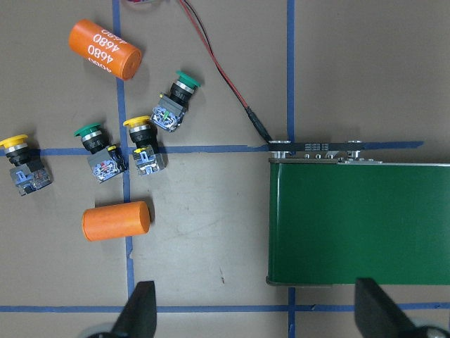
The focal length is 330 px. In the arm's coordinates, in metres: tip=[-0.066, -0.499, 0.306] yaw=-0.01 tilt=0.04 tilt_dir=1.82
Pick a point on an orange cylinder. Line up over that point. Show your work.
Orange cylinder: pixel (95, 44)
Where the gripper would land: (239, 193)
Offset right in the picture: about -0.179 m
Offset up in the picture: about 0.200 m
Picture right, in the arm's axes = (cos(yaw), sin(yaw)) = (cos(-0.01), sin(-0.01)) = (1.000, -0.010)
Picture up, in the arm's axes = (-sin(yaw), cos(yaw)) = (0.010, 1.000)
Move = offset right * picture right + offset up * picture up = -0.179 * (1.000, -0.010) + 0.200 * (0.010, 1.000) = (-0.177, 0.202) m
Target = tip + move = (-0.066, -0.499) + (-0.177, 0.202) = (-0.243, -0.297) m
Distance to move = sqrt((-0.177)^2 + 0.202^2) = 0.269 m
Lined up already (within 0.02 m)? 0.269 >= 0.02, so no
